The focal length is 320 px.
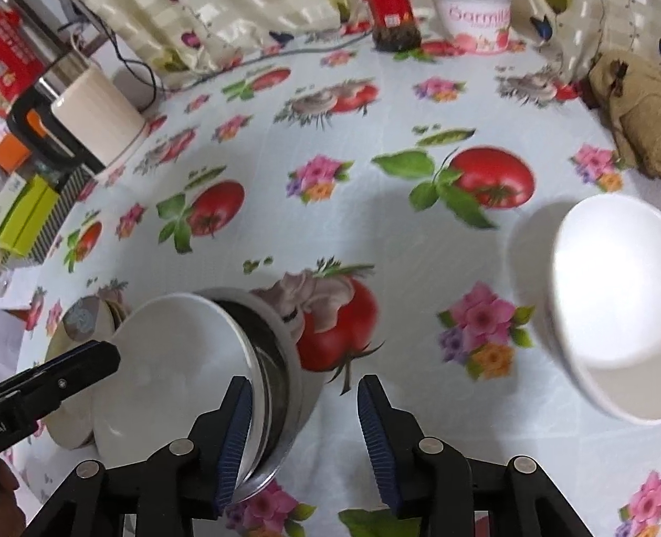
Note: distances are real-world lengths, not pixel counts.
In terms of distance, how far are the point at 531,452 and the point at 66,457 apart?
405 mm

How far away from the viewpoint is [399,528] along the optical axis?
0.127 m

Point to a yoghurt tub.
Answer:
(473, 15)

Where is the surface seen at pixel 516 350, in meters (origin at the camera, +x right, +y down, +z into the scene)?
(0.106, 0.043, 0.156)

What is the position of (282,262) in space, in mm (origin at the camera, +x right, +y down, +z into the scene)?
(-35, -5, 234)

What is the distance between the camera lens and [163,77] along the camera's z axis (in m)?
0.501

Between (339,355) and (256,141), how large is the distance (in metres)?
0.251

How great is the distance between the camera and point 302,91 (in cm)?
36.0

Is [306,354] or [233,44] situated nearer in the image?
[306,354]

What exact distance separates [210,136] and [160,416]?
1.150ft

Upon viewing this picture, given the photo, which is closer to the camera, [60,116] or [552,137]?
[552,137]

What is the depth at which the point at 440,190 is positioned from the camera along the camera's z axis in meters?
0.224

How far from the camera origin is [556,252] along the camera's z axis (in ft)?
0.382

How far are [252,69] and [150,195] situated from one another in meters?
0.288

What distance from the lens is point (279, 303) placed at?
218 mm

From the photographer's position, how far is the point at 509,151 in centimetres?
22.4

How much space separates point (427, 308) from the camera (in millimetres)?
185

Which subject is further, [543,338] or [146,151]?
[146,151]
